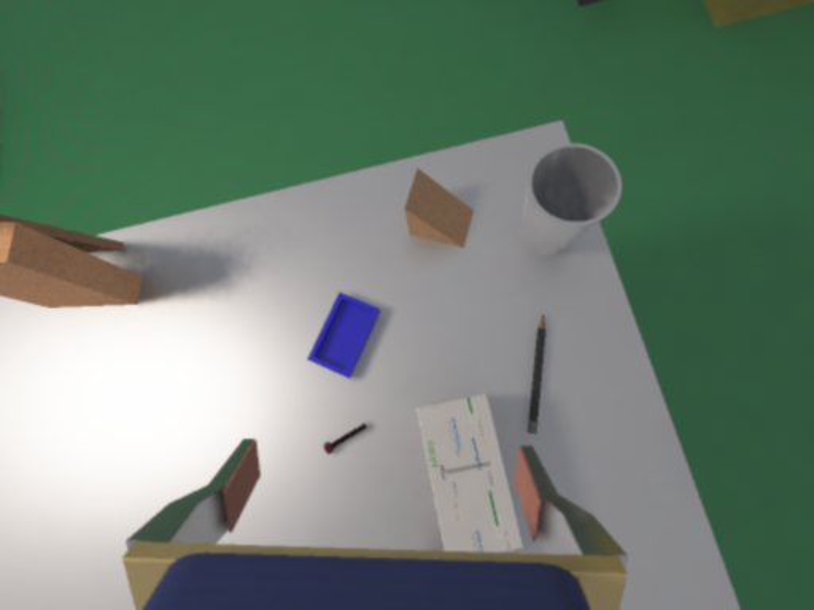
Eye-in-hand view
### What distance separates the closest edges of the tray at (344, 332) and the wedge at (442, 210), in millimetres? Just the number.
82

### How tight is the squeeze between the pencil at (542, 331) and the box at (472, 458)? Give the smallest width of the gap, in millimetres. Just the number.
32

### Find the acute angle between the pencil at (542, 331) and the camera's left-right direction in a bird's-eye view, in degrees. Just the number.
81

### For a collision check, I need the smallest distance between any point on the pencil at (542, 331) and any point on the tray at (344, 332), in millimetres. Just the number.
146

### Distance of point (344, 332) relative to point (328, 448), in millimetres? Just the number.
105

